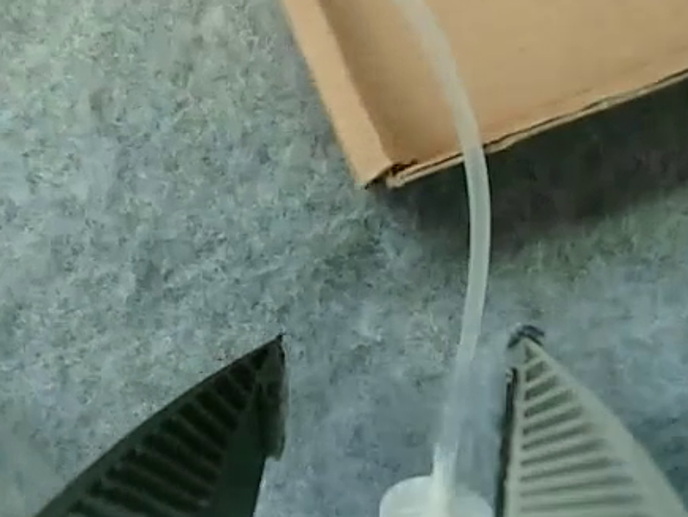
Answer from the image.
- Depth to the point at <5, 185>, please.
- about 6.2 in
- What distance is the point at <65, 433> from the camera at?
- about 6.4 in
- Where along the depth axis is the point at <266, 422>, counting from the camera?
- about 4.8 in
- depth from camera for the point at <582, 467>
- about 3.4 in
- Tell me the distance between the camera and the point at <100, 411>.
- about 6.3 in
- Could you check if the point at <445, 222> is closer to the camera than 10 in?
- yep
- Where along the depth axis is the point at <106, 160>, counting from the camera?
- about 6.1 in
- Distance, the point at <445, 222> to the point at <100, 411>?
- about 3.5 in
